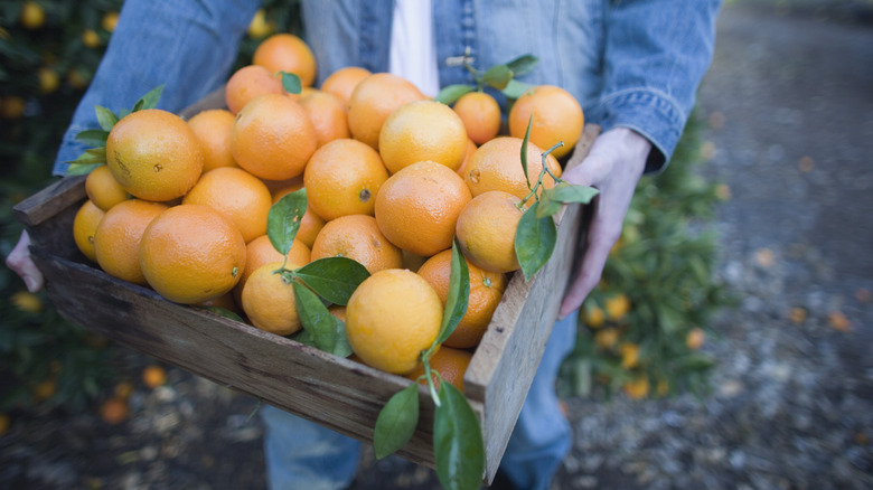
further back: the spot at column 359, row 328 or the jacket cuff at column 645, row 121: The jacket cuff at column 645, row 121.
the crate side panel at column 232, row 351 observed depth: 44 cm.
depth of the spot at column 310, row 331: 42 cm.
